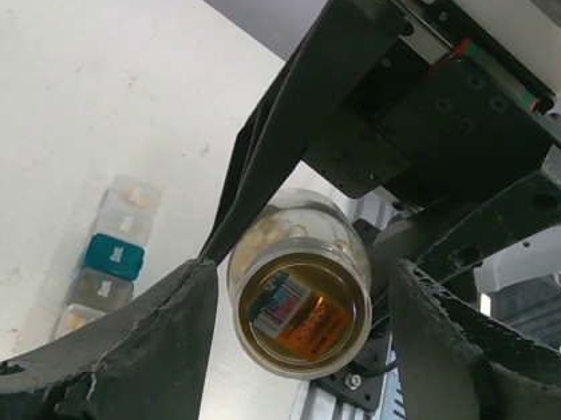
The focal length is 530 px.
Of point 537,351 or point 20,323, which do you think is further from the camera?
point 20,323

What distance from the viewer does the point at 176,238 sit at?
0.447 meters

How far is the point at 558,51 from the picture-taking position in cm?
14.8

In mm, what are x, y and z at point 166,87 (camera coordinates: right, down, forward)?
(-112, -121, 522)

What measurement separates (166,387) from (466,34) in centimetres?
12.9

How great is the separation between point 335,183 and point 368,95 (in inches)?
2.16

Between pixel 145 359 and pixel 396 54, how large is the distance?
0.126 metres

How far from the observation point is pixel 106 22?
52.0 centimetres

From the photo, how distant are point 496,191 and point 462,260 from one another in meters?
0.029

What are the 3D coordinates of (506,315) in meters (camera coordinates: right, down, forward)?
(0.283, 0.132, 0.645)

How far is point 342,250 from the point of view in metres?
0.157

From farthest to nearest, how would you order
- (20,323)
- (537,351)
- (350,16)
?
1. (20,323)
2. (350,16)
3. (537,351)

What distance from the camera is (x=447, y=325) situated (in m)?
0.092

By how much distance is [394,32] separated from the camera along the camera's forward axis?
144mm

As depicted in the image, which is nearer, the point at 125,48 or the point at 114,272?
the point at 114,272

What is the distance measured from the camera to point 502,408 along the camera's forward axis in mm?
62

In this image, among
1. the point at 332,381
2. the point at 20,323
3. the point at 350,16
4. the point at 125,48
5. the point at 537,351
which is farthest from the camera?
the point at 125,48

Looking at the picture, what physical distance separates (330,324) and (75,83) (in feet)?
1.306

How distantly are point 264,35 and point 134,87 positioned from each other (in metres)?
0.243

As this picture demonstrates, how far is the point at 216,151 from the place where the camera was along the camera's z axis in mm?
516

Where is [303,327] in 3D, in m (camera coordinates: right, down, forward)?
(0.007, 0.034, 0.151)

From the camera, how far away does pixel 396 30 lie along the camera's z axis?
0.474 ft

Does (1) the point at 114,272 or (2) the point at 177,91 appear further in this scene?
(2) the point at 177,91
